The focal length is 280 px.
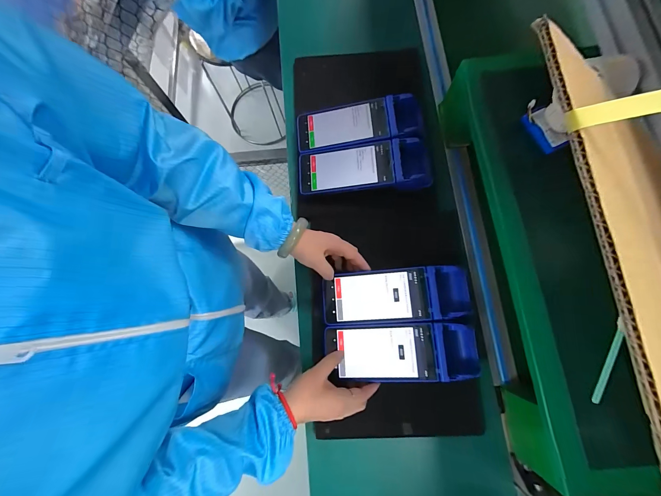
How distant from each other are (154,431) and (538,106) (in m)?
0.58

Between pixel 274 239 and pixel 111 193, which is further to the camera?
pixel 274 239

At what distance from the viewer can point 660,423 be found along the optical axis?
0.10 metres

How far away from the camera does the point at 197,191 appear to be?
1.060 ft

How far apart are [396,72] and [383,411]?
2.073ft

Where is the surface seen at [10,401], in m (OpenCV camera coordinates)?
(-0.169, 0.081, 0.147)

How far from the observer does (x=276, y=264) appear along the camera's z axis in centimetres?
118.2

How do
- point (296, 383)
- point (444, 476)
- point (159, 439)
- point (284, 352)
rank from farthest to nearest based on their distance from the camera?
point (284, 352), point (444, 476), point (296, 383), point (159, 439)

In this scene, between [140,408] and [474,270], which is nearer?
[140,408]

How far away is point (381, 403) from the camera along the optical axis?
43.6 centimetres

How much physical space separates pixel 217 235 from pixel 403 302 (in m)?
0.30

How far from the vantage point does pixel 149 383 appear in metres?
0.22

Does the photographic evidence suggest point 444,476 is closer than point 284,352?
Yes

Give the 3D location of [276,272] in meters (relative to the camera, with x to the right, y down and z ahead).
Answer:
(-0.227, 0.107, 1.185)

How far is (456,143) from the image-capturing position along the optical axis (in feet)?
1.69

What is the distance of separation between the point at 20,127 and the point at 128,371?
0.561ft

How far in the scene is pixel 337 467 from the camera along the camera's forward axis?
47.7cm

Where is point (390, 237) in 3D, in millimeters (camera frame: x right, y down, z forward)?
(109, -18, 499)

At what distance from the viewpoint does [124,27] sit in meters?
0.33

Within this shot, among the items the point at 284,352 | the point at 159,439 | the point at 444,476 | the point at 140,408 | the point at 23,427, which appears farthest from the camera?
the point at 284,352

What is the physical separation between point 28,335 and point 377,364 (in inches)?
14.71

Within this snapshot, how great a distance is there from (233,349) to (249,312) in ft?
1.53

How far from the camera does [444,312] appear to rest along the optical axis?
40.4cm
